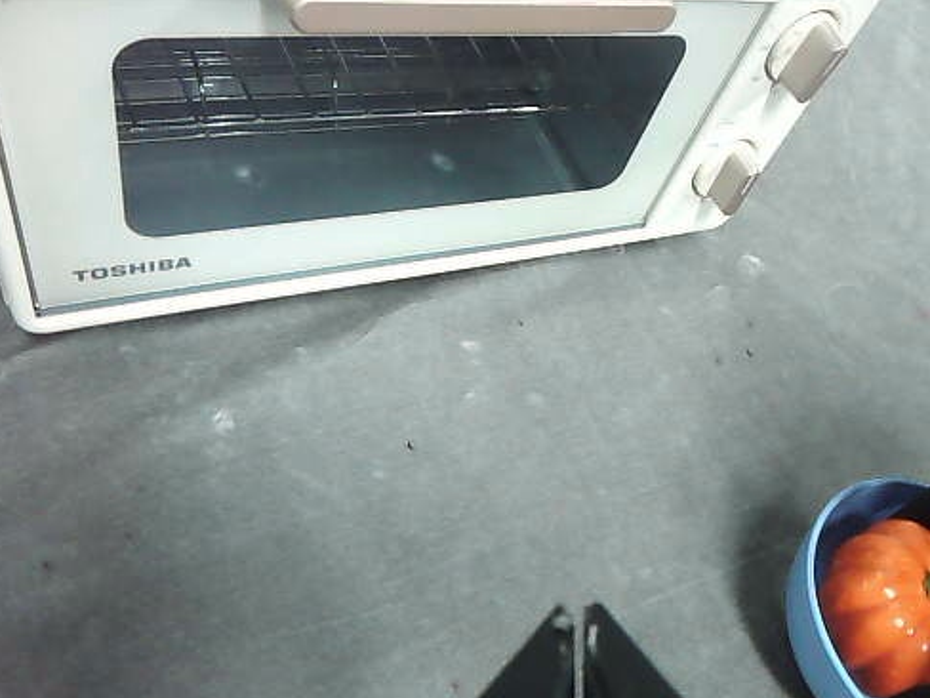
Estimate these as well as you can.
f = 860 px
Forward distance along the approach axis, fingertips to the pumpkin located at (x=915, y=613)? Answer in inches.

8.6

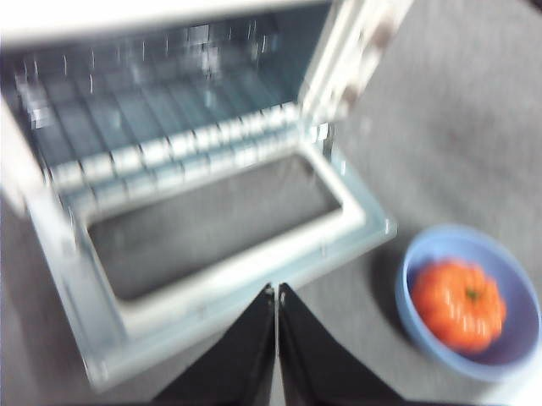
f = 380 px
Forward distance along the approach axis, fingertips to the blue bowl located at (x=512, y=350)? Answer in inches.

6.7

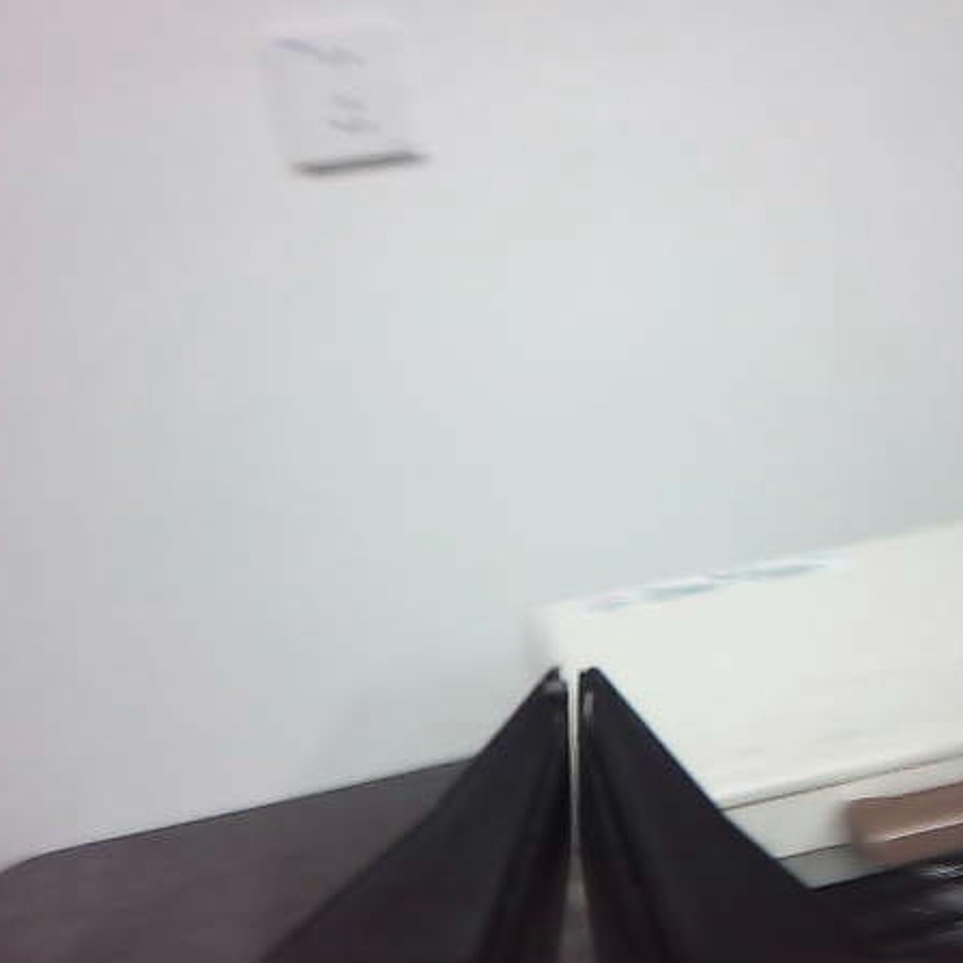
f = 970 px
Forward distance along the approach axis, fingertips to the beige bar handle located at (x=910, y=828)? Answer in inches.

6.3

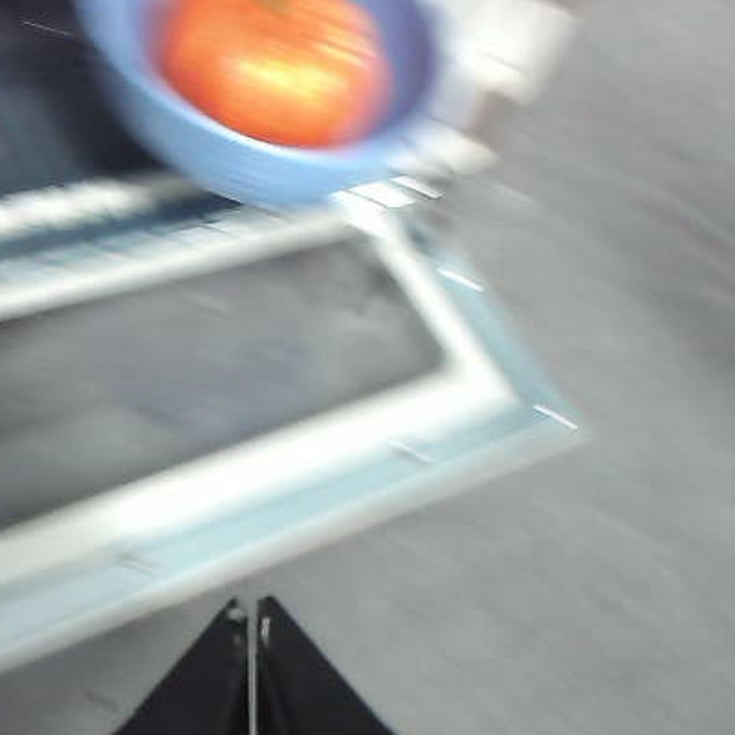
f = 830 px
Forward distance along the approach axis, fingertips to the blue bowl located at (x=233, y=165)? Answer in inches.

8.7

